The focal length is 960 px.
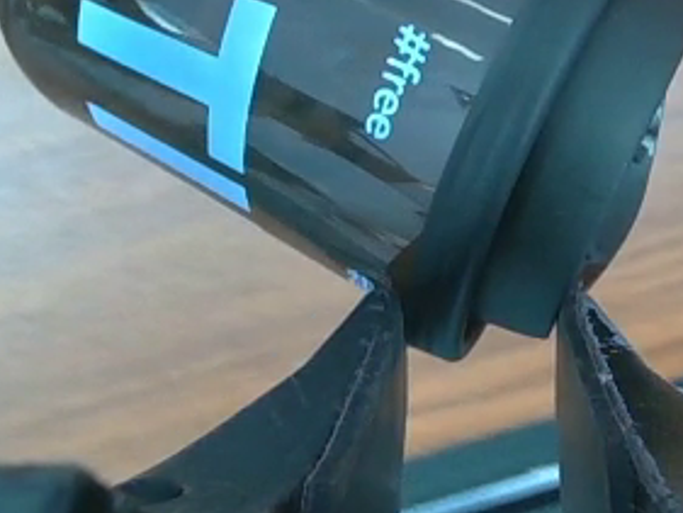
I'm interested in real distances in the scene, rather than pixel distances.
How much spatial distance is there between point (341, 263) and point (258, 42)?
3.4 cm

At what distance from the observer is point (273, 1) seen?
13.1 centimetres

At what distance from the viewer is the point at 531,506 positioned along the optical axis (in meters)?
0.346

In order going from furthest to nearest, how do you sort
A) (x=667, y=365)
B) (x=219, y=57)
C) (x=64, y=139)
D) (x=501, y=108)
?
1. (x=667, y=365)
2. (x=64, y=139)
3. (x=219, y=57)
4. (x=501, y=108)

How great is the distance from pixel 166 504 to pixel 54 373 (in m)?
0.247

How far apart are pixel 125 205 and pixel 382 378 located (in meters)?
0.193

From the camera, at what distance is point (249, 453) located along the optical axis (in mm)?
89

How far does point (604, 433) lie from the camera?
8.9 centimetres

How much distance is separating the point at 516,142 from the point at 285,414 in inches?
1.66

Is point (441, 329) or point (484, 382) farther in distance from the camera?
point (484, 382)

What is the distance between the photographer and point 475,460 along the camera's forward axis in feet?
1.105

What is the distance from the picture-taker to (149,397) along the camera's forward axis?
0.315 meters

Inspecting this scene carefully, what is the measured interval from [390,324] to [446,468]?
221 millimetres

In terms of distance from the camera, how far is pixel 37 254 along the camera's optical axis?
29.3cm

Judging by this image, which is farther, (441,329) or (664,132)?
(664,132)

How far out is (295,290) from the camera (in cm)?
30.4

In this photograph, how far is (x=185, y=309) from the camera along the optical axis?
0.998 feet

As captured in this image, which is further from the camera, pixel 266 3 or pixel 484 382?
pixel 484 382

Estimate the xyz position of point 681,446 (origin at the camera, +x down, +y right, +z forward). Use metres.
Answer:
(0.017, 0.031, 0.085)

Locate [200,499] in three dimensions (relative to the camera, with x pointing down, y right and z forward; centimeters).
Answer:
(1.8, -1.0, 7.6)

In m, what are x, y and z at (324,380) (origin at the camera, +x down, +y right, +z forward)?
(0.014, -0.002, 0.108)

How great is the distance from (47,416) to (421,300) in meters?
0.216

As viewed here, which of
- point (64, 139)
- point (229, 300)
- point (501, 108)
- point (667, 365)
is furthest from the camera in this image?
point (667, 365)
